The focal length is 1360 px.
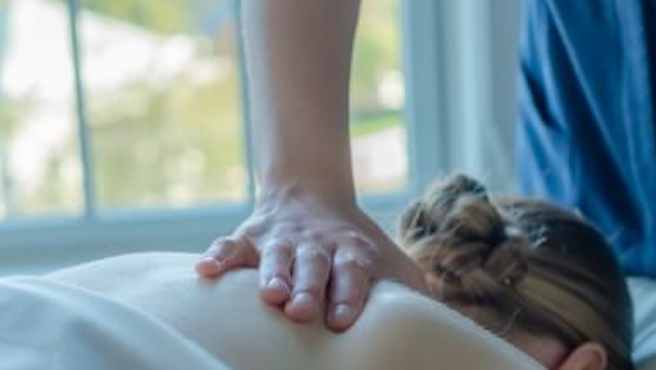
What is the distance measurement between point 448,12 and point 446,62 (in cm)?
8

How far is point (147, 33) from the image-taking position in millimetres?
2110

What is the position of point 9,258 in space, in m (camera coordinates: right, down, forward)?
(-0.48, 0.11, 2.07)

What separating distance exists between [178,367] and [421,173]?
55.0 inches

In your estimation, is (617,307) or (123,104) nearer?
(617,307)

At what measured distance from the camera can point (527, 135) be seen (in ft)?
4.27

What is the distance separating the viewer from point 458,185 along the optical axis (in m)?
1.26

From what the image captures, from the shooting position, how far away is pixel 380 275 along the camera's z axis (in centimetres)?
100

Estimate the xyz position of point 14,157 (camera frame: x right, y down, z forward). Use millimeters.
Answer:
(-503, -44, 2181)

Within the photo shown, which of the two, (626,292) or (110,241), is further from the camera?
(110,241)

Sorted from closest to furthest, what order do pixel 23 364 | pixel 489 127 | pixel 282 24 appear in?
1. pixel 23 364
2. pixel 282 24
3. pixel 489 127

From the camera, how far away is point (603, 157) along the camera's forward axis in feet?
3.97

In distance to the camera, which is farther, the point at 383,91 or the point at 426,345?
the point at 383,91

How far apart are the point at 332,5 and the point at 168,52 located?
3.34 ft

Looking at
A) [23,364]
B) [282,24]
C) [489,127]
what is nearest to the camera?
[23,364]

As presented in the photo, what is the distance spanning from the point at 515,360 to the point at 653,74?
0.33 meters

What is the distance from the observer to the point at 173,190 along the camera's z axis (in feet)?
7.25

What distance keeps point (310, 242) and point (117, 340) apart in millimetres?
237

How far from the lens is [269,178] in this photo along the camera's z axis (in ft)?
3.57

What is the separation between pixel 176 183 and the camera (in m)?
2.21

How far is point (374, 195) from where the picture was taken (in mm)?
2166

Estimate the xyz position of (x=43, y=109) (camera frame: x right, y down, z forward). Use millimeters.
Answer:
(-449, -119, 2146)

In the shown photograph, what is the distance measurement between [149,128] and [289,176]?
113 cm
